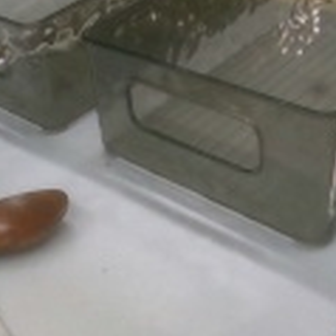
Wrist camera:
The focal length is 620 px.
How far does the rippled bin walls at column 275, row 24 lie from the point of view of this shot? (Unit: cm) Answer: 48.4
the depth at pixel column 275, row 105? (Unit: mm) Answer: 267
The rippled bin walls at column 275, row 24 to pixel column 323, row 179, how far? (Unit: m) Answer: 0.238
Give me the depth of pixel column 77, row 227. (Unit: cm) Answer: 32.7
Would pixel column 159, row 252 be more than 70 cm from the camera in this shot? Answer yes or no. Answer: No.
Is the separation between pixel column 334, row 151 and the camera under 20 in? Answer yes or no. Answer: Yes.
